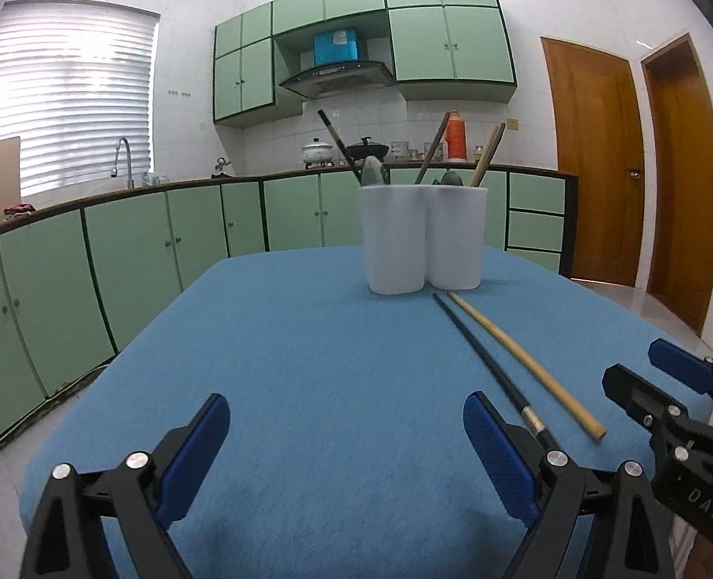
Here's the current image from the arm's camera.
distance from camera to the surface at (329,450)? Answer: 5.3 inches
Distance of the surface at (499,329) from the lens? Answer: 9.9 inches
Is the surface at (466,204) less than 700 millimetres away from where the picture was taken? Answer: Yes
